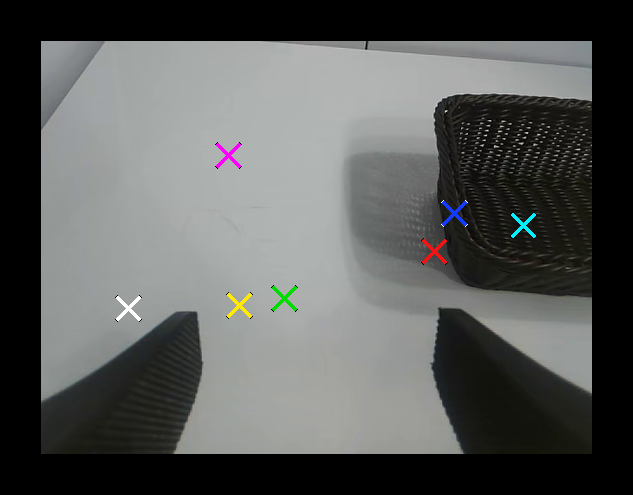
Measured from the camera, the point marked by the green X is 39.6 cm away.
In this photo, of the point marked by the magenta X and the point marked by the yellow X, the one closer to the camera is the point marked by the yellow X.
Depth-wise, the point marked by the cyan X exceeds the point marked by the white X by 6.9 cm.
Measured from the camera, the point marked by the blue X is 35.6 cm away.
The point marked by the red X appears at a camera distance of 44.1 cm.
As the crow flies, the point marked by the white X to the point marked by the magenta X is 21.0 cm.
